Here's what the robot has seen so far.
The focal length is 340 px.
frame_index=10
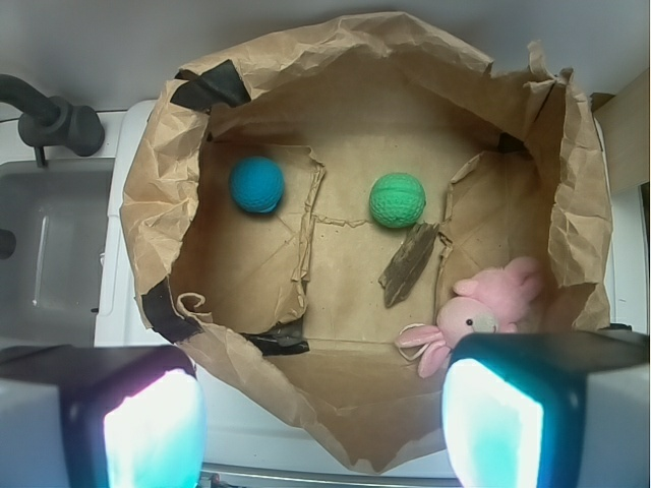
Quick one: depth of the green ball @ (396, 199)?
235 millimetres
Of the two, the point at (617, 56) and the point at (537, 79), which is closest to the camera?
the point at (537, 79)
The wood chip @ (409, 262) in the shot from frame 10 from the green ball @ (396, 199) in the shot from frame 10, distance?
50 millimetres
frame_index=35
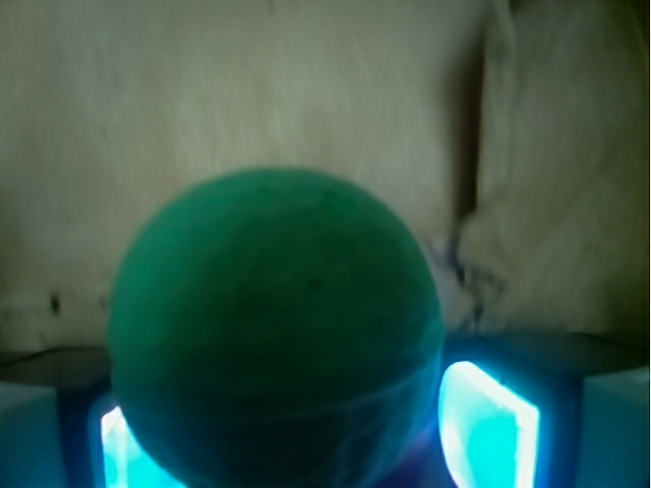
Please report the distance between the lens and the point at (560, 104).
58 millimetres
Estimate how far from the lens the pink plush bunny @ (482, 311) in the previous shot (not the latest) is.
221 millimetres
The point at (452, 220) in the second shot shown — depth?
61 millimetres
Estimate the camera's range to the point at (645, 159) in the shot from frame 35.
63 millimetres
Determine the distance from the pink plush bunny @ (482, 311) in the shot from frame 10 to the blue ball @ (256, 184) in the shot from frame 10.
179 millimetres
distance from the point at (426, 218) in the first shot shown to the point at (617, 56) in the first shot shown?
179 millimetres
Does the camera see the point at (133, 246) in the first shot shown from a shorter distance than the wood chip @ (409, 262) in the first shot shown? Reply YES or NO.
YES
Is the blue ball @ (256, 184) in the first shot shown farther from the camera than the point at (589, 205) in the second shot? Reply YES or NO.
YES
